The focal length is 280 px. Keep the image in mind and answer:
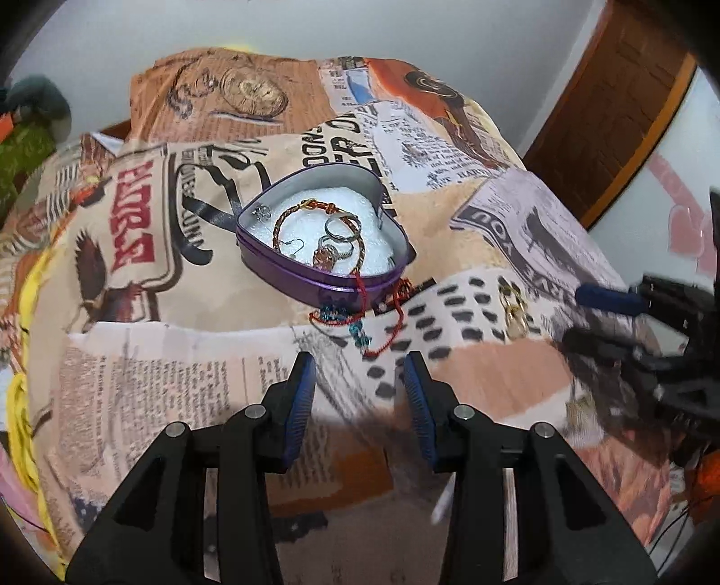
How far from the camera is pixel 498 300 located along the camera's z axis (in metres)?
0.15

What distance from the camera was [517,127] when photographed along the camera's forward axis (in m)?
1.60

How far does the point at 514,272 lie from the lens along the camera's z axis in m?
0.17

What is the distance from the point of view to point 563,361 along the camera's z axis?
0.13 m

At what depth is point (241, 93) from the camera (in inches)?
13.51

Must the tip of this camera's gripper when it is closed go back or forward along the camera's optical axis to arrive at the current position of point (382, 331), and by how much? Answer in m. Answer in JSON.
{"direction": "forward", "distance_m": 0.027}

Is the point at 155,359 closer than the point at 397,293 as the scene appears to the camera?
Yes

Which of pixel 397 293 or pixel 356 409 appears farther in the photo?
pixel 397 293

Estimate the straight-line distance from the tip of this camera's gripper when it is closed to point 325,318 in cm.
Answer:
4.0

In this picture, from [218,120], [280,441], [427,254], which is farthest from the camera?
[218,120]

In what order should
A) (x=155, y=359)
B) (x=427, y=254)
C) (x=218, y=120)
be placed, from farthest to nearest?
(x=218, y=120), (x=427, y=254), (x=155, y=359)

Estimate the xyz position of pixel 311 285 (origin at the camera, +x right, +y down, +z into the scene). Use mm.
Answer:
(-27, -3, 148)

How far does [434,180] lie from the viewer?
9.62 inches

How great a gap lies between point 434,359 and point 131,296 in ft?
0.57

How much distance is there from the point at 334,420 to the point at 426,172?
235mm

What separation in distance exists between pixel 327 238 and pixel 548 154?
2.20 metres

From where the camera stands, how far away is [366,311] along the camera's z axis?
167 millimetres

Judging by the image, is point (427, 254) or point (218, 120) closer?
point (427, 254)

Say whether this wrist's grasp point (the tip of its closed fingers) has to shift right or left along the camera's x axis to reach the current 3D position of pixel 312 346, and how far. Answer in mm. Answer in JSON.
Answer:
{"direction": "left", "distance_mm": 26}

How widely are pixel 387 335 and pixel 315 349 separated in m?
0.04

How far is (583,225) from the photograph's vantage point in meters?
0.95

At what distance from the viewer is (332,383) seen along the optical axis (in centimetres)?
13.7

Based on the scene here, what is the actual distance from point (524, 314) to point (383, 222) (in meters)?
0.11

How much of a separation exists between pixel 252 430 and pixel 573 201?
212.2cm

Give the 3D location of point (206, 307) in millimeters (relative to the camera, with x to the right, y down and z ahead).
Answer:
(-90, 10, 144)

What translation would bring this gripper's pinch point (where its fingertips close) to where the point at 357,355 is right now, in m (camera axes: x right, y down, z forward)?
(-0.002, 0.001, 0.019)

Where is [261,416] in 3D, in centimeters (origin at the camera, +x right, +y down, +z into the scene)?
(-3.0, 3.9, 7.4)
